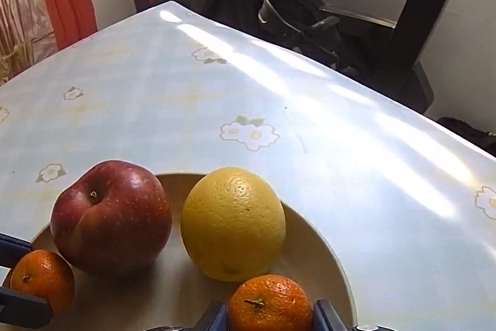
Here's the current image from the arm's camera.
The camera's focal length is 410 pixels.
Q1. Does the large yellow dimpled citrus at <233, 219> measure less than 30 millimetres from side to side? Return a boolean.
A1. False

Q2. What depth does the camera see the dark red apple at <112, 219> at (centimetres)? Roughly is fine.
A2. 19 centimetres.

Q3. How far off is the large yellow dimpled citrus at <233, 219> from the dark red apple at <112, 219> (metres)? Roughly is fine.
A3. 0.06 metres.

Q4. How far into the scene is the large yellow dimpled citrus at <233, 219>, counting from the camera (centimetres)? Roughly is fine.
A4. 19 centimetres.

